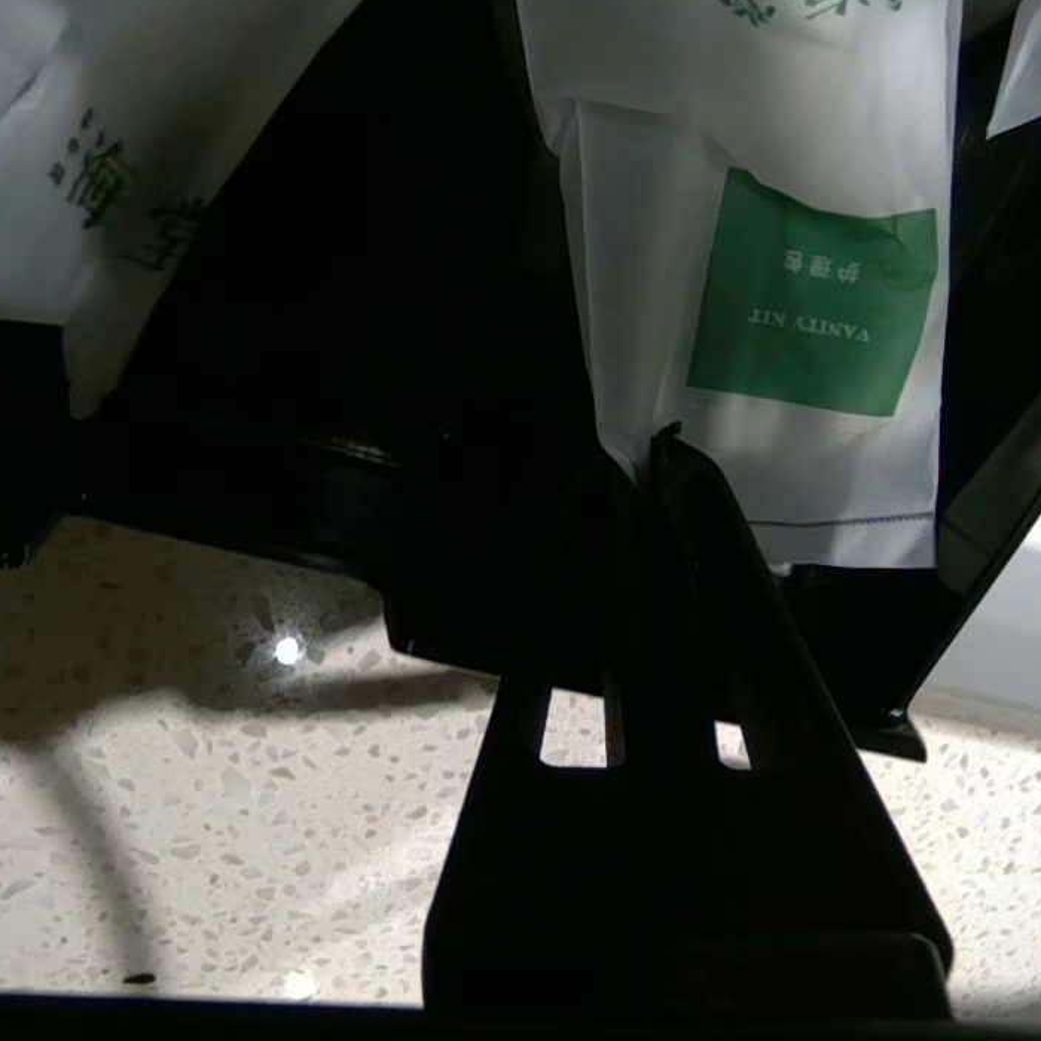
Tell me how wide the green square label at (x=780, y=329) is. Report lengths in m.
roughly 0.032 m
